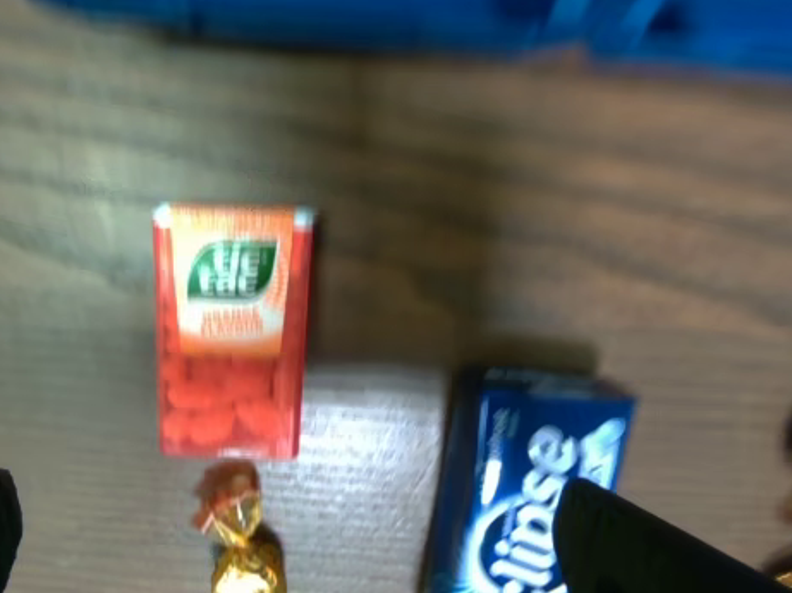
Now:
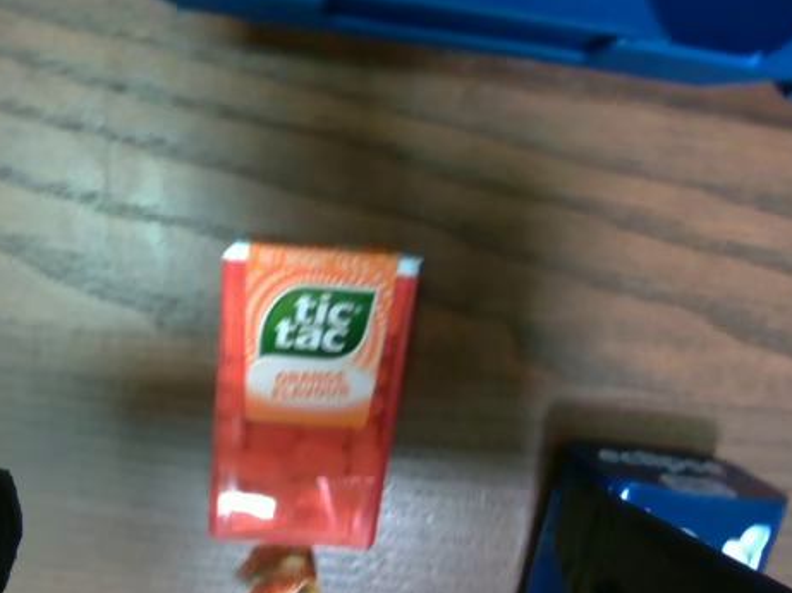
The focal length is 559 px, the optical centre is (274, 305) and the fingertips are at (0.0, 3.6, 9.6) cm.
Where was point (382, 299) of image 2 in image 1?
[283, 247]
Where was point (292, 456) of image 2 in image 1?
[224, 384]
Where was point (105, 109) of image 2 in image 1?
[54, 108]
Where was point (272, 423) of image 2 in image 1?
[204, 357]
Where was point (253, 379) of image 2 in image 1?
[184, 320]
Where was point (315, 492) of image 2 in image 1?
[243, 414]
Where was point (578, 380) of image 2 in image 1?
[471, 315]
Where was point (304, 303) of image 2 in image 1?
[220, 254]
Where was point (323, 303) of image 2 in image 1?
[235, 253]
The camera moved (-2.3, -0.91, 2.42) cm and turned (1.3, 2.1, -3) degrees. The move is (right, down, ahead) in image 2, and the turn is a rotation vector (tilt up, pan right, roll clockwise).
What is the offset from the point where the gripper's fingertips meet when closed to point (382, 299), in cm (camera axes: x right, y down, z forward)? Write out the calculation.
Same point in image 1: (283, 247)
Lens distortion: small
With the camera's turn undone = (283, 247) rotated by (-1.3, -2.1, 3) degrees = (265, 260)
Shift in x = 265 - 382 = -117 px
Pixels from centre = 265 - 274 = -9 px
Depth = (focal length × move right - pixels from centre × move ahead) / shift = (559 × (-2.3) - (-9) × 2.42) / (-117) = (-1285.7 - (-21.78)) / (-117) = -1263.92 / (-117) = 10.8 cm
Right of the camera = (x - centre x) × depth / focal length = (382 - 274) × 10.8 / 559 = 2.1 cm
Down from the camera = (y - centre y) × depth / focal length = (299 - 305) × 10.8 / 559 = -0.1 cm
Offset = (right, down, depth) - fingertips = (2.1, -0.1, 10.8) - (0.0, 3.6, 9.6) = (2.1, -3.7, 1.2) cm
If I closed now, would that point be between the fingertips? no
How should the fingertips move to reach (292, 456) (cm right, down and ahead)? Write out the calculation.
Same point in image 1: (224, 384)
Lens distortion: small
With the camera's turn undone = (224, 384) rotated by (-1.3, -2.1, 3) degrees = (199, 394)
Shift in x = 199 - 292 = -93 px
Pixels from centre = 199 - 274 = -75 px
Depth = (focal length × move right - pixels from centre × move ahead) / shift = (559 × (-2.3) - (-75) × 2.42) / (-93) = (-1285.7 - (-181.5)) / (-93) = -1104.2 / (-93) = 11.9 cm
Right of the camera = (x - centre x) × depth / focal length = (292 - 274) × 11.9 / 559 = 0.4 cm
Down from the camera = (y - centre y) × depth / focal length = (456 - 305) × 11.9 / 559 = 3.2 cm
Offset = (right, down, depth) - fingertips = (0.4, 3.2, 11.9) - (0.0, 3.6, 9.6) = (0.4, -0.4, 2.3) cm
If I closed now, would that point be between the fingertips? no
